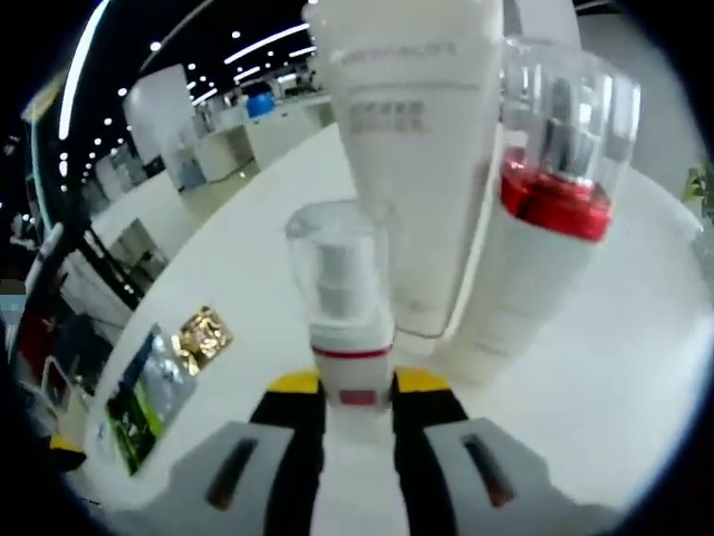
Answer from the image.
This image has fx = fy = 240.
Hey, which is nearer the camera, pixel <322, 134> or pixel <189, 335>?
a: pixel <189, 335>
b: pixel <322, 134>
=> a
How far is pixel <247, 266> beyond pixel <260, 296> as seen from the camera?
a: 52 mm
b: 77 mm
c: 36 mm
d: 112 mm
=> c
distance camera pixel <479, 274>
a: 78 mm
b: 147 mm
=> a
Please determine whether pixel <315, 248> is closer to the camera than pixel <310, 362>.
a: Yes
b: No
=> a
